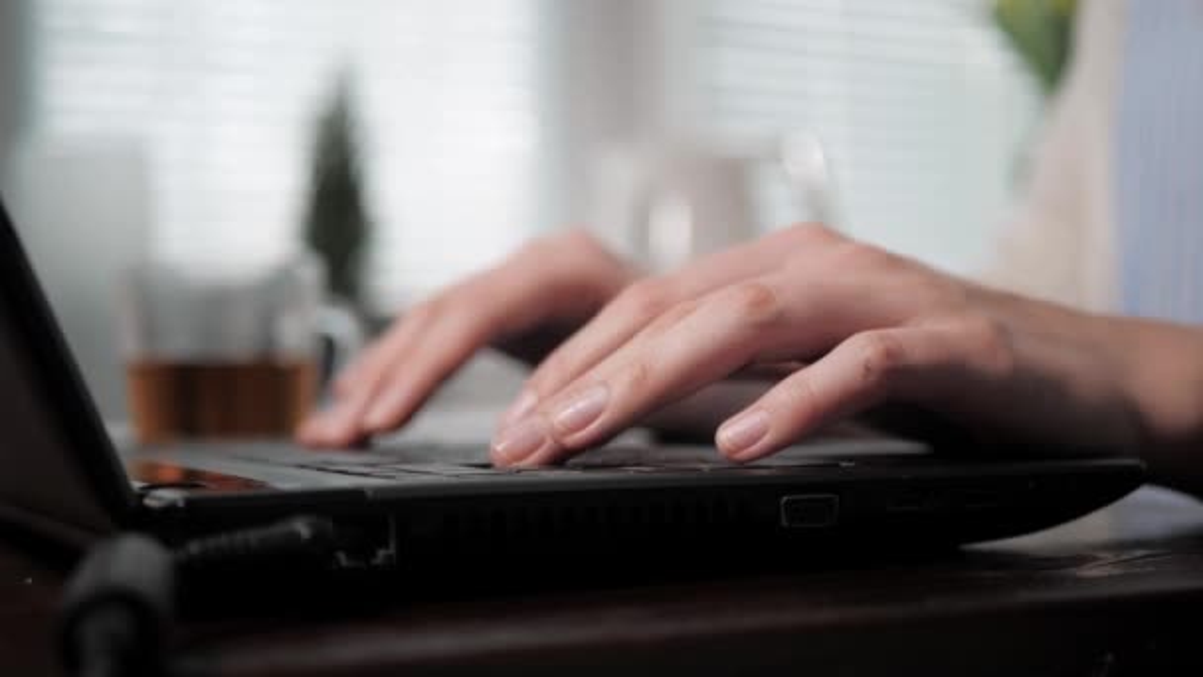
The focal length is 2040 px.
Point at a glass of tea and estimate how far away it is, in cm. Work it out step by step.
Location: (228, 349)
Edge pixels: (127, 369), (357, 323)
Apparent size = sqrt((357 - 127)^2 + (369 - 323)^2) = 235 px
Actual size ≈ 11.8 cm
Depth = focal length * actual size / apparent size = 2040 * 11.8 / 235 = 102.4 cm
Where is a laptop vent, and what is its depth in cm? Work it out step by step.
Location: (596, 517)
Edge pixels: (426, 521), (774, 513)
Apparent size = sqrt((774 - 426)^2 + (521 - 513)^2) = 348 px
Actual size ≈ 7.8 cm
Depth = focal length * actual size / apparent size = 2040 * 7.8 / 348 = 45.7 cm
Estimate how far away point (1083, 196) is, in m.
1.28
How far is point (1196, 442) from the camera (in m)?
0.62
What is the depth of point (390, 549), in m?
0.44
